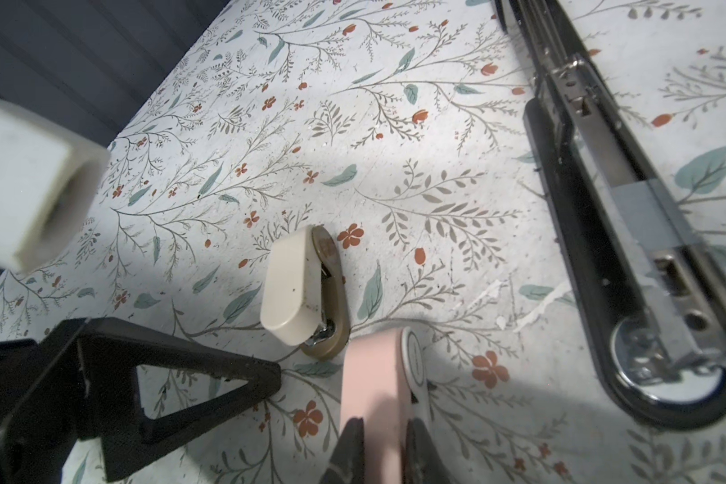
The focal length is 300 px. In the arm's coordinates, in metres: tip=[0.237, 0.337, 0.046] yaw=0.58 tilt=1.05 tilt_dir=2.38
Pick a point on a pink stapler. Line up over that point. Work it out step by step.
Pink stapler: pixel (374, 374)
Going straight down, the gripper lands at: (385, 436)
Gap right in the image ≈ -0.005 m
Gap up in the image ≈ 0.019 m
Image right, in the arm's axes = (cos(yaw), sin(yaw)) = (cos(0.58), sin(0.58)) = (0.836, 0.548)
Image up, in the arm's axes = (-sin(yaw), cos(yaw)) = (-0.548, 0.836)
Move = gap right * image right + gap up * image up = -0.005 * (0.836, 0.548) + 0.019 * (-0.548, 0.836) = (-0.015, 0.013) m
New position = tip + move = (0.237, 0.337) + (-0.015, 0.013) = (0.222, 0.350) m
Distance to move = sqrt((-0.015)^2 + 0.013^2) = 0.01985 m
Lined up before the move (within 0.02 m)? 0.01985 < 0.02, so yes
